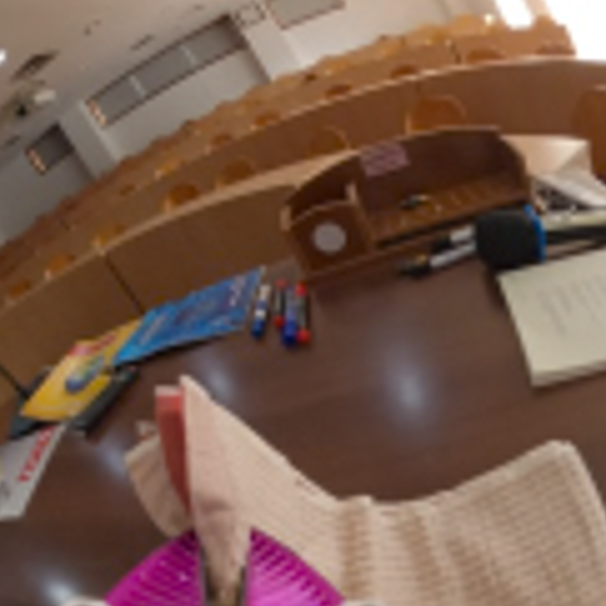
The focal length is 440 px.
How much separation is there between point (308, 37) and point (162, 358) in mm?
6875

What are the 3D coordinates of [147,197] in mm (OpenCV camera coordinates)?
(-1446, -1050, 3961)

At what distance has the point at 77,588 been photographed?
0.350 m

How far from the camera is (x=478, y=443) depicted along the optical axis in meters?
0.341

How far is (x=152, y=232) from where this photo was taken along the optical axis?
2.695 metres

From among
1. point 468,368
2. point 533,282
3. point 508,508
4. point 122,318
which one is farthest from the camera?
point 122,318

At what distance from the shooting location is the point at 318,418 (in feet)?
1.478

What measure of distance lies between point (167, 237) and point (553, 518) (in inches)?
106.98

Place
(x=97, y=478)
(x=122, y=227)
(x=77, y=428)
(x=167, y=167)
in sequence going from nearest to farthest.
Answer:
(x=97, y=478) < (x=77, y=428) < (x=122, y=227) < (x=167, y=167)

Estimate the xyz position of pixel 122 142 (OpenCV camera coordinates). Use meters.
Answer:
(-3.082, -2.995, 7.060)

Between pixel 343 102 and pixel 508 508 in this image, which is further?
pixel 343 102

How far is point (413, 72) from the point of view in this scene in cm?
328.2

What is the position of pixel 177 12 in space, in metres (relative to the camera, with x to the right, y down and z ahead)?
(-1.279, -3.579, 4.252)

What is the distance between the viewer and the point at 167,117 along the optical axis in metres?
6.867

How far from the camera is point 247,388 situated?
550mm

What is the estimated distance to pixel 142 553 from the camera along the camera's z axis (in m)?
0.372

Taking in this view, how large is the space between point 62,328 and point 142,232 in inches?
49.08

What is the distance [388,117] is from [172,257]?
178.5 cm

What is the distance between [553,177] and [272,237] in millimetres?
1841

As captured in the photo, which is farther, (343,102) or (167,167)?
(167,167)

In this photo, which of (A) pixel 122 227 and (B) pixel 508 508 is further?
(A) pixel 122 227

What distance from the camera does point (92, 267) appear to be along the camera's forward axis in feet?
9.859

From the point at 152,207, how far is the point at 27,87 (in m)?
1.944
